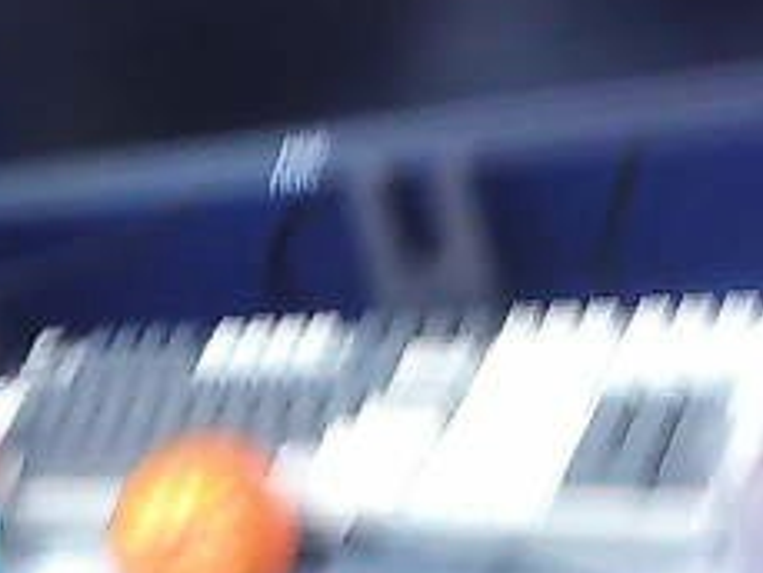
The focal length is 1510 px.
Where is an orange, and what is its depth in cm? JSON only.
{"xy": [201, 534], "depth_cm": 59.2}
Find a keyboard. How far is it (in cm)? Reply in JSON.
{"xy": [594, 431], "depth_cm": 61.8}
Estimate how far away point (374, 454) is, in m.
0.653
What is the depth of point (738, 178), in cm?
68.5
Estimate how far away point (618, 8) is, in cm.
56.2
